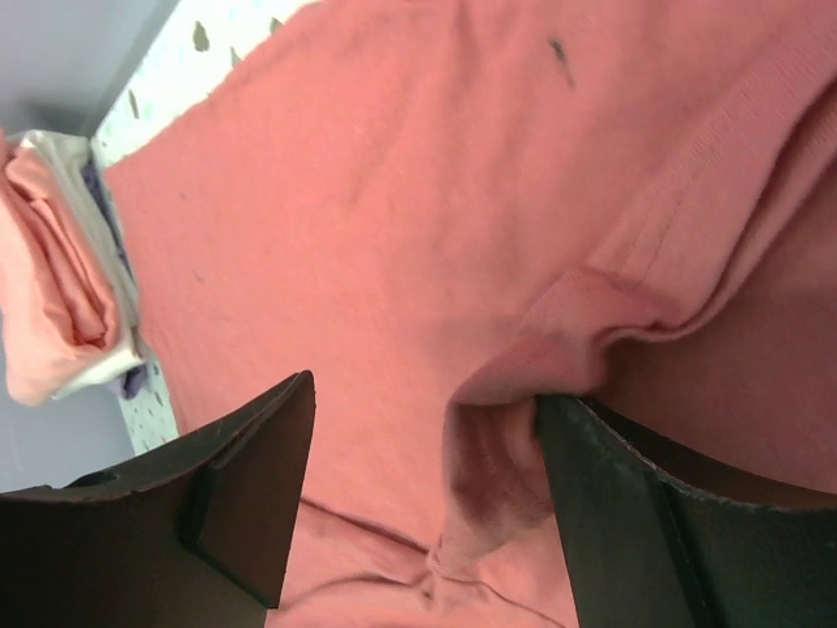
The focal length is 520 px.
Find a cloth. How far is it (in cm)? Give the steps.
Position in the image: (56, 293)
Edge pixels: (47, 166), (65, 383)
Size in pixels = √((65 − 47)² + (383 − 166)²) = 218 px
True size ≈ 19.1 cm
Distance = focal length × true size / size in pixels = 520 × 19.1 / 218 = 45.6 cm
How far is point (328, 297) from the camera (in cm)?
23.2
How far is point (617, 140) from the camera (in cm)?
12.2
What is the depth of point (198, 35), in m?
0.259
